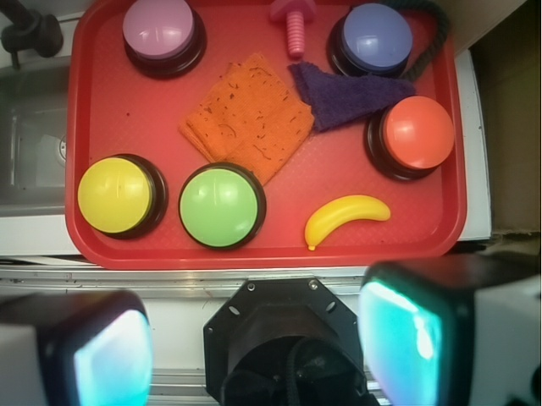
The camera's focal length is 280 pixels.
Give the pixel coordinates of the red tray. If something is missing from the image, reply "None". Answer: column 102, row 127
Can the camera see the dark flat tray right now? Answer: No
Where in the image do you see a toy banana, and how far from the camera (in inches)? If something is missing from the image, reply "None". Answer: column 346, row 216, 10.5 in
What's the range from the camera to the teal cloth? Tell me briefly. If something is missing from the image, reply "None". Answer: None
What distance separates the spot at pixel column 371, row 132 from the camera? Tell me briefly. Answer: The z-distance from the camera to the spot at pixel column 371, row 132 is 10.9 in.
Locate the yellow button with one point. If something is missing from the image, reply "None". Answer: column 115, row 194
